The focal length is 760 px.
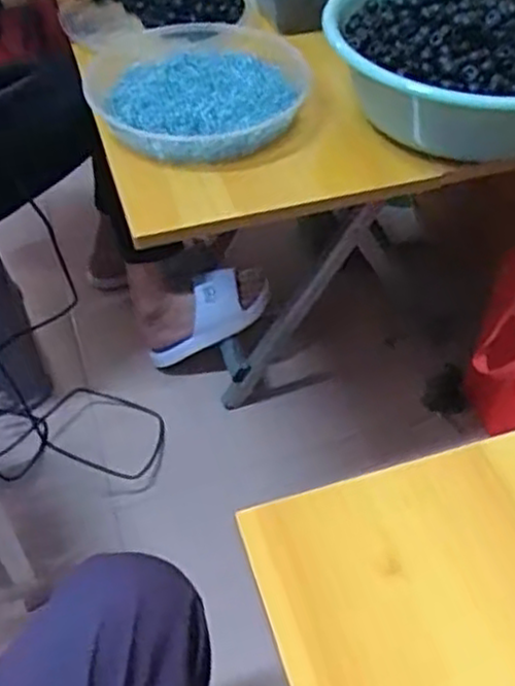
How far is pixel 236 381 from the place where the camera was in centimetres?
110.7

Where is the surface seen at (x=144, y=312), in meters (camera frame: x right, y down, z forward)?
(-0.168, -0.046, 1.142)

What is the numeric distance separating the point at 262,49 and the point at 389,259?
42.8 centimetres

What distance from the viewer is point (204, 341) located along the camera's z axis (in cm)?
112.8

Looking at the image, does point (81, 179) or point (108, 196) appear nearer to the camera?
point (81, 179)

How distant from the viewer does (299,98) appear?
75.5cm

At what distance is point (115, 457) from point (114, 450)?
0.036 feet

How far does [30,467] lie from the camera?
1.055 m

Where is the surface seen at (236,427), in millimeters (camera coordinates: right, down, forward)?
(-32, 132, 1193)

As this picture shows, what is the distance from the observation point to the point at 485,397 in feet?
2.882

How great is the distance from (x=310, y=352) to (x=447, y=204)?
310 mm

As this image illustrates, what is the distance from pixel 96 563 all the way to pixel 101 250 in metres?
0.713

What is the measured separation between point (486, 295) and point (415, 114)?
1.541ft

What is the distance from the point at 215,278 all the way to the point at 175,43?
368 millimetres

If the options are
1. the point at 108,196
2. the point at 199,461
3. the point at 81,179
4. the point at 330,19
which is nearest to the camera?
the point at 330,19

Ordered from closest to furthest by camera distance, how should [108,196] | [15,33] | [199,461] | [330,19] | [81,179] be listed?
[330,19]
[15,33]
[81,179]
[108,196]
[199,461]

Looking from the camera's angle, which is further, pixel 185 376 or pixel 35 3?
pixel 185 376

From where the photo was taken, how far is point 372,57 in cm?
69.7

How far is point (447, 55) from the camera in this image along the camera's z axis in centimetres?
66.8

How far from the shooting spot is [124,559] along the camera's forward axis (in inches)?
24.73

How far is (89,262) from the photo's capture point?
1279mm

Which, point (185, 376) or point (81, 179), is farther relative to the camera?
point (185, 376)

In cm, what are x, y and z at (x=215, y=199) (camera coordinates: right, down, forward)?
(-4.4, -15.2, 80.3)
